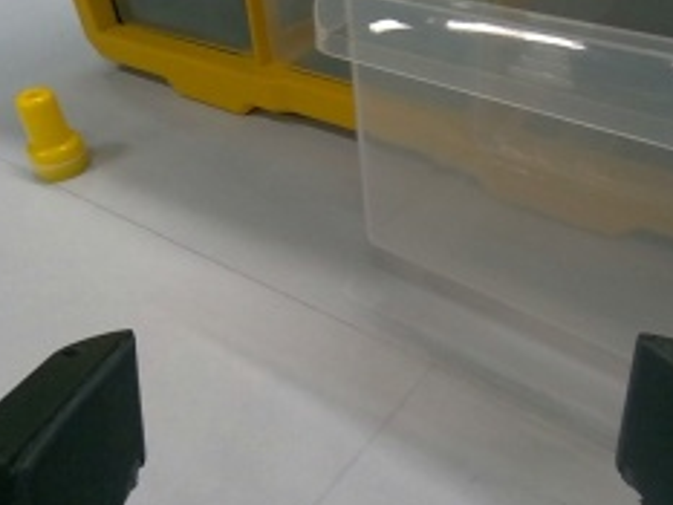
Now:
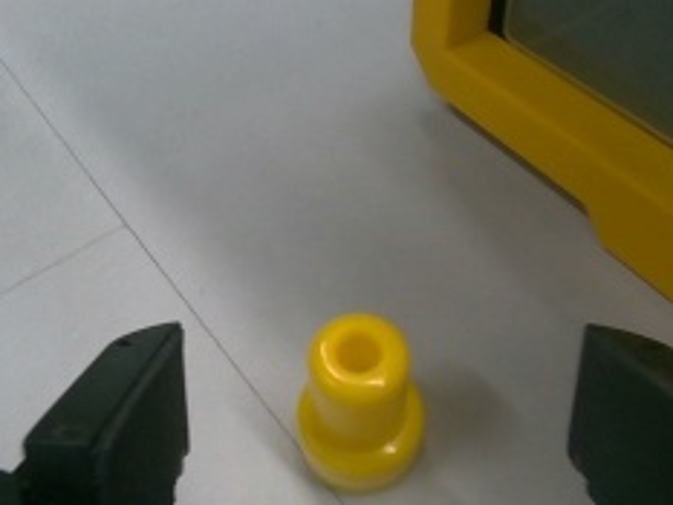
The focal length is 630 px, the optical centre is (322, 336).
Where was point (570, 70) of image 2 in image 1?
[150, 27]
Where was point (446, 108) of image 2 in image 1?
[120, 69]
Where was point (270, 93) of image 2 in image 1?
[27, 80]
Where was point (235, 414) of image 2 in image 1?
[8, 176]
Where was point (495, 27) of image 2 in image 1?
[120, 21]
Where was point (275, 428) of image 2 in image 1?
[27, 176]
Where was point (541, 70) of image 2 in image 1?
[139, 31]
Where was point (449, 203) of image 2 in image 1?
[114, 98]
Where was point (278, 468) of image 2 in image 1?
[28, 185]
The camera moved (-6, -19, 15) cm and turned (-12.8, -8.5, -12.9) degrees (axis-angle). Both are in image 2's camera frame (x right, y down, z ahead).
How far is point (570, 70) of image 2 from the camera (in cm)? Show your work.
Match in image 1: (150, 27)
Lens distortion: small
Corrected for the turn = (150, 27) rotated by (12.8, 8.5, 12.9) degrees = (327, -188)
Parallax in y = -188 - 70 = -258 px
Pixels from centre = -188 - 336 = -524 px
Depth = (focal length * move down - pixels from centre * move ahead) / parallax = (630 * (-19) - (-524) * 15) / (-258) = (-11970 - (-7860)) / (-258) = -4110 / (-258) = 15.9 cm
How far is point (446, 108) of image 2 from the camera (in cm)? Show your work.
Match in image 1: (120, 69)
Lens distortion: small
Corrected for the turn = (120, 69) rotated by (12.8, 8.5, 12.9) degrees = (285, -139)
Parallax in y = -139 - 108 = -247 px
Pixels from centre = -139 - 336 = -475 px
Depth = (focal length * move down - pixels from centre * move ahead) / parallax = (630 * (-19) - (-475) * 15) / (-247) = (-11970 - (-7125)) / (-247) = -4845 / (-247) = 19.6 cm
